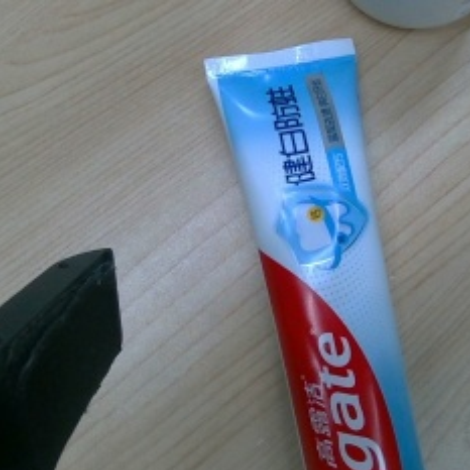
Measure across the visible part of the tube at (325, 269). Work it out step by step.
Real size ≈ 4.0 cm
Edge pixels: (264, 279), (382, 260)
Size in pixels = √((382 − 264)² + (279 − 260)²) = 120 px
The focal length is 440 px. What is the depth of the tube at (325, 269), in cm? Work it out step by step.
Depth = focal length × real size / size in pixels = 440 × 4.0 / 120 = 14.7 cm
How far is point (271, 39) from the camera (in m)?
0.179
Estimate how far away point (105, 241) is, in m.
0.176
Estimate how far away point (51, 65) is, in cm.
18.3
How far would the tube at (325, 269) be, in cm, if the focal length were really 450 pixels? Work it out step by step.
Depth = focal length × real size / size in pixels = 450 × 4.0 / 120 = 15.0 cm
